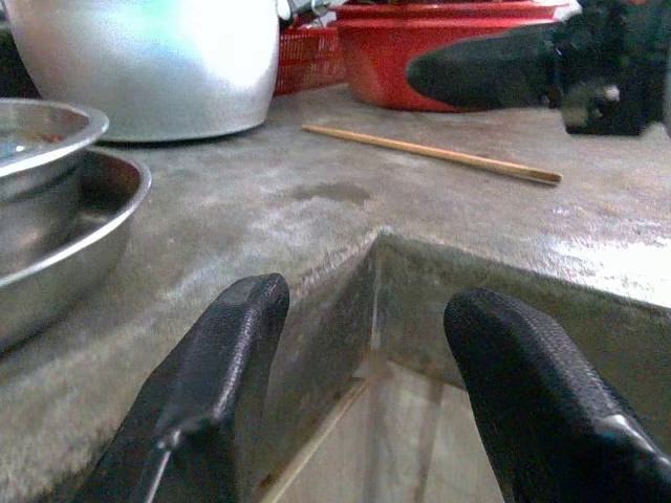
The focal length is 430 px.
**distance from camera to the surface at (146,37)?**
29.2cm

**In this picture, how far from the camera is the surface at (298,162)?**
31.2cm

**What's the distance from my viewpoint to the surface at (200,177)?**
28.0cm

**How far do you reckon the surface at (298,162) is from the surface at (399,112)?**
22.3cm

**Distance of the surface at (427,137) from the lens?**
38.8cm

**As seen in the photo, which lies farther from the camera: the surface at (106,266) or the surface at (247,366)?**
The surface at (106,266)

